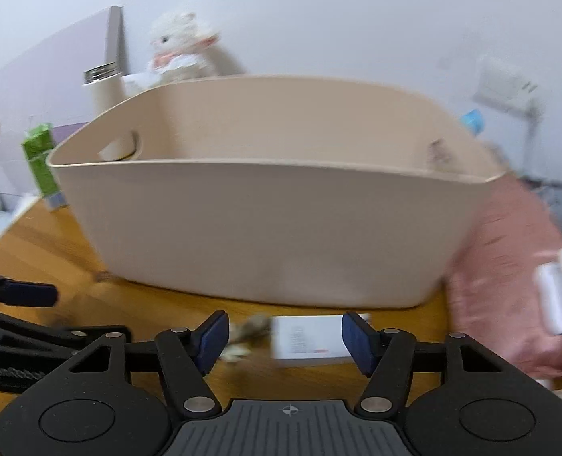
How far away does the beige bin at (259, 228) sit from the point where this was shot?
14.9 centimetres
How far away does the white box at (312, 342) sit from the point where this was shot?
16.9 centimetres
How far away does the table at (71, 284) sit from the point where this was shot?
22.1 centimetres
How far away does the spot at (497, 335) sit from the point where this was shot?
13.4 centimetres
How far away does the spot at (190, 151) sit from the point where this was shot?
33.5 centimetres
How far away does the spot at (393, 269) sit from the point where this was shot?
16.1 centimetres
